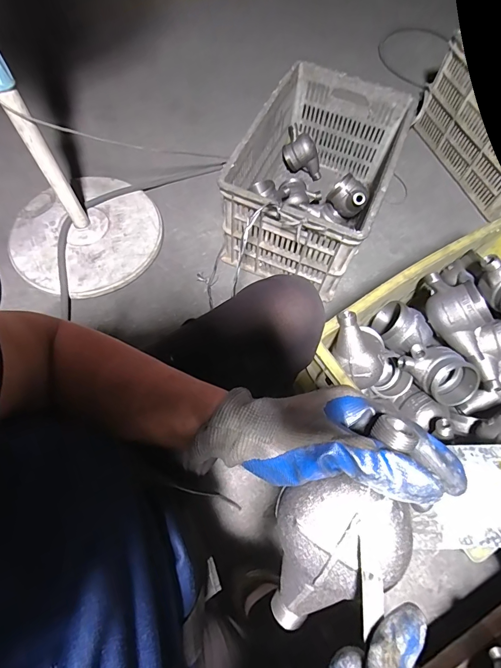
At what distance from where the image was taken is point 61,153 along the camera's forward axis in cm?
108.8

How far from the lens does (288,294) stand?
15.70 inches

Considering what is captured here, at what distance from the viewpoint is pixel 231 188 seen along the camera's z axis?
0.70m

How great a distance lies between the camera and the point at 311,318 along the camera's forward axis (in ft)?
1.31

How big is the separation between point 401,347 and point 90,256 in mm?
747

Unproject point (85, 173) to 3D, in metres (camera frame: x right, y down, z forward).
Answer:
(-0.497, -0.483, 1.073)

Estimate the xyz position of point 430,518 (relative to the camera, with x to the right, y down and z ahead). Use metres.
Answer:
(0.224, 0.230, 0.444)

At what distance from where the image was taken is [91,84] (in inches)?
41.95

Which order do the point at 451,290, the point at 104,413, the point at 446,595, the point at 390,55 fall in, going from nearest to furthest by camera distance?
1. the point at 104,413
2. the point at 451,290
3. the point at 446,595
4. the point at 390,55

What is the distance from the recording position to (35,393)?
233 millimetres

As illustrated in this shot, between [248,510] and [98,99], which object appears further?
[98,99]

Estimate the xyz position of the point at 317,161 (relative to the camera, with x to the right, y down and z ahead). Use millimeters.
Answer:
(188, -485, 1002)

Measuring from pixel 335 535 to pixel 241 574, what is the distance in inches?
21.40

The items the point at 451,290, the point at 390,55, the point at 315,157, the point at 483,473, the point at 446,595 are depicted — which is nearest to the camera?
the point at 483,473

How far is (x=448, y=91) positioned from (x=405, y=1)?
0.62 metres

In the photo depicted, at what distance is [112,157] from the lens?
1.03m

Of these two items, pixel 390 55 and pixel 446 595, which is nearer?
pixel 446 595

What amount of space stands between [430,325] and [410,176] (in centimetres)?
68.8

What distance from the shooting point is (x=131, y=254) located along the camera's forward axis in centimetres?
90.5

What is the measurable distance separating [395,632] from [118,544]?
14.5 centimetres

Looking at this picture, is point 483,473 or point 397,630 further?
point 483,473

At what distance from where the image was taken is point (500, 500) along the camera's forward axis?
45.7cm

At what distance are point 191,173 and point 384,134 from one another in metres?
0.53
